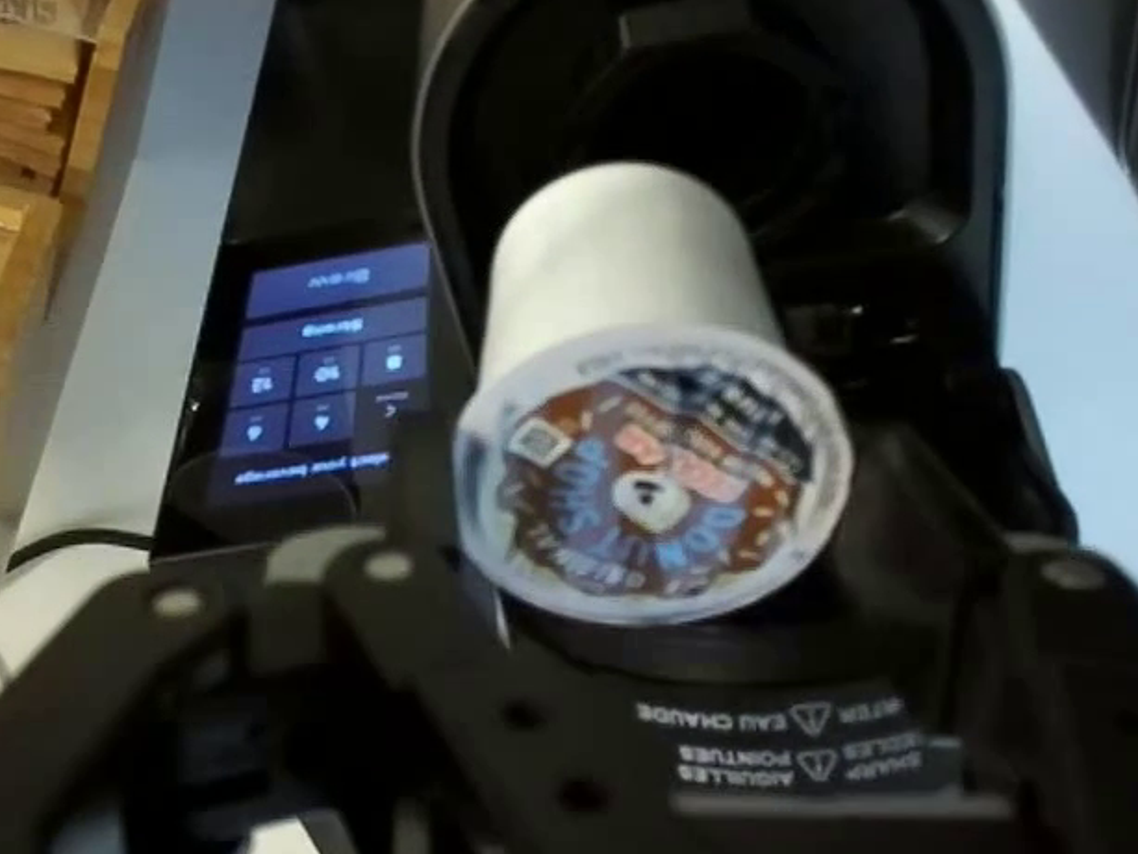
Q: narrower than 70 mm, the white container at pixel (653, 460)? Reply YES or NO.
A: YES
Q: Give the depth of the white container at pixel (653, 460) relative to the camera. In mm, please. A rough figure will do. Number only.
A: 158
